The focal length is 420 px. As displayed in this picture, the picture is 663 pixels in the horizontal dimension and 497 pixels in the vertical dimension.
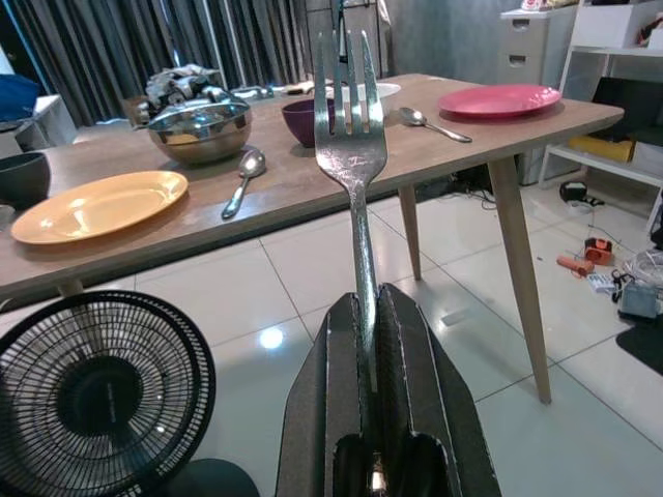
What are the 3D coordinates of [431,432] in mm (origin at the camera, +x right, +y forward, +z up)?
(15, 65, -29)

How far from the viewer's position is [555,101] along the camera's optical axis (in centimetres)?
67.8

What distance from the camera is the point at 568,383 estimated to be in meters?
1.02

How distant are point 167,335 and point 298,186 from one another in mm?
304

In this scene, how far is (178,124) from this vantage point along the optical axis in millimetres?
693

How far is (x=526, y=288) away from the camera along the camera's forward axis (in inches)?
32.58

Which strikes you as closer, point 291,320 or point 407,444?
point 407,444

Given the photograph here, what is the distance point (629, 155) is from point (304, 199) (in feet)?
5.22

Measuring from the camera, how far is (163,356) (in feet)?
2.03

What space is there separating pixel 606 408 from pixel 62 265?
1094 mm

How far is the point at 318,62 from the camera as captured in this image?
164 mm

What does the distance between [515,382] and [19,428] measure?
39.39 inches

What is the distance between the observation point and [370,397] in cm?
7.6

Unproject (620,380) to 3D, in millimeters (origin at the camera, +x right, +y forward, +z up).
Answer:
(684, 1012, -323)

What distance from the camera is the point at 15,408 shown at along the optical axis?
0.53 metres

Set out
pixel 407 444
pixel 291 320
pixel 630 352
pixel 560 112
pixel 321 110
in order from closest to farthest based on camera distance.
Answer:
pixel 407 444
pixel 321 110
pixel 560 112
pixel 630 352
pixel 291 320

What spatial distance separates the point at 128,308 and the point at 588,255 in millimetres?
1392

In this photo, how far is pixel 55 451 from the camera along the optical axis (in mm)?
541

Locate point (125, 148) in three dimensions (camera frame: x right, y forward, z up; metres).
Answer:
(-0.414, 0.823, 0.194)

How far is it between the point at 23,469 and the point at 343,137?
62.3cm

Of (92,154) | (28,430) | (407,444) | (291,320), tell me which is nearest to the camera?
(407,444)

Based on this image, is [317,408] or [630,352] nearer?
[317,408]
